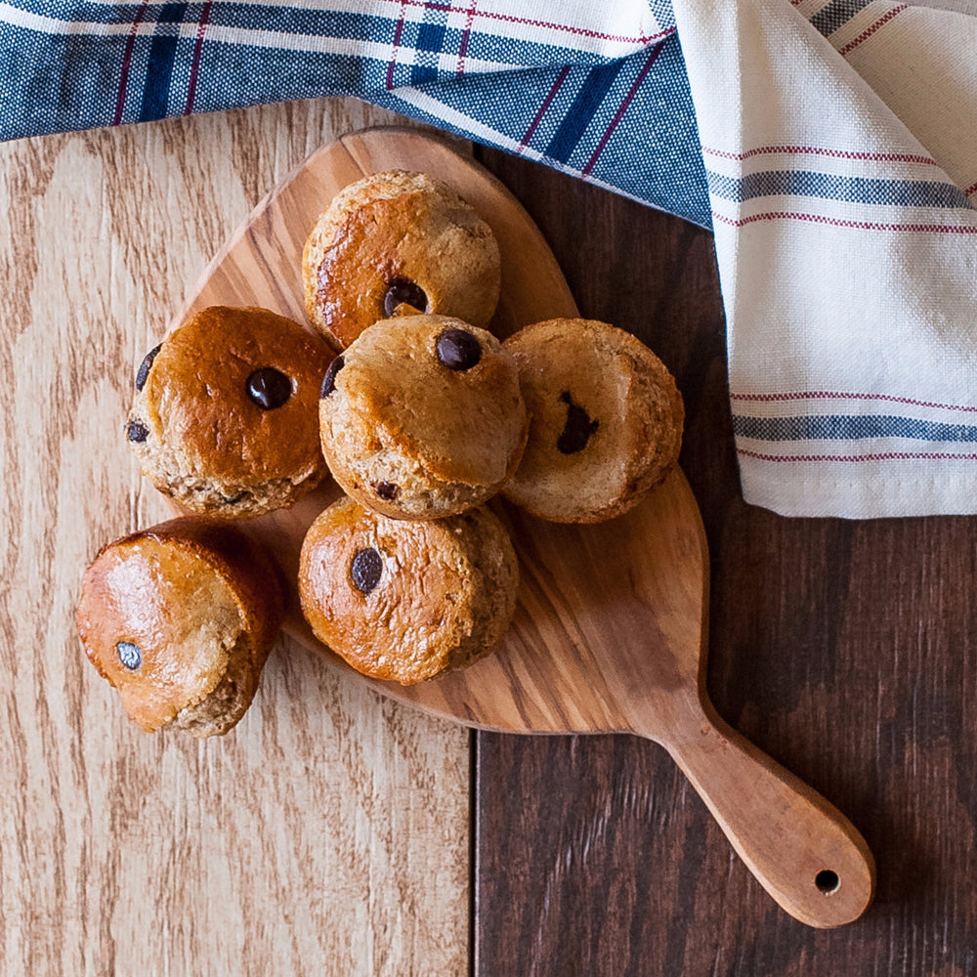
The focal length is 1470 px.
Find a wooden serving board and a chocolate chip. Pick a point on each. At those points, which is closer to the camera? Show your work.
Wooden serving board: pixel (571, 574), depth ≈ 46.3 cm
Chocolate chip: pixel (574, 427), depth ≈ 41.6 cm
Comparison: 41.6 < 46.3
Answer: chocolate chip
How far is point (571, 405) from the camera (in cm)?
41.7
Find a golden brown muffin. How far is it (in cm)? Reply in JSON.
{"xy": [406, 588], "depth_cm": 41.8}
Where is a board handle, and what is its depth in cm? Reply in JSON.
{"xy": [778, 825], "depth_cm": 46.4}
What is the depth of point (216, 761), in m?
0.487
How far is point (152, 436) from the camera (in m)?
0.415
